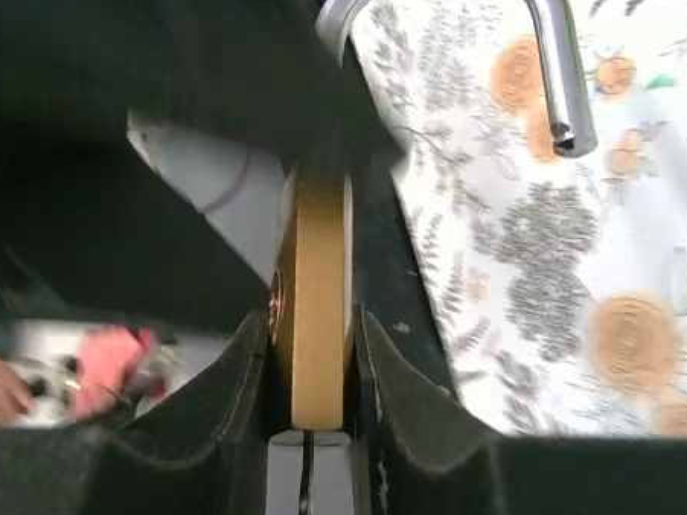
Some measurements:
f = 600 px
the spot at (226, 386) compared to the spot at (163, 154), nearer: spot at (226, 386)
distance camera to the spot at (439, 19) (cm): 37
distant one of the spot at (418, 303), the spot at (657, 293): spot at (418, 303)
